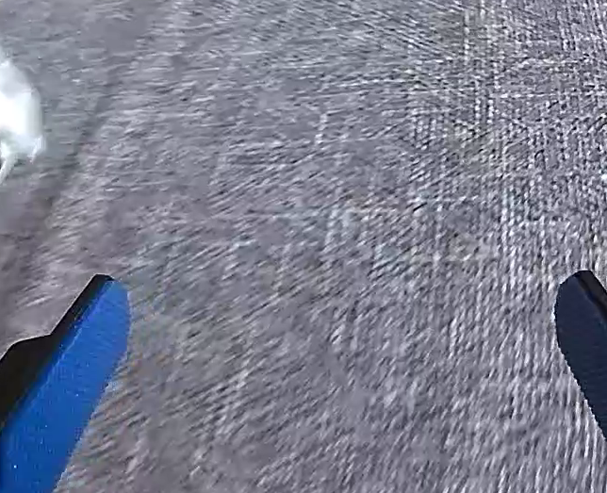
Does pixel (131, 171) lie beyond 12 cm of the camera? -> Yes.
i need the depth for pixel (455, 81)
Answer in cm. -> Roughly 23.7 cm.
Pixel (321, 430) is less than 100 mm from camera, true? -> No.
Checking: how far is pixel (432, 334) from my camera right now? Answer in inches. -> Close to 7.3 in.
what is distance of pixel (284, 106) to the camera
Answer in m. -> About 0.262 m from the camera.
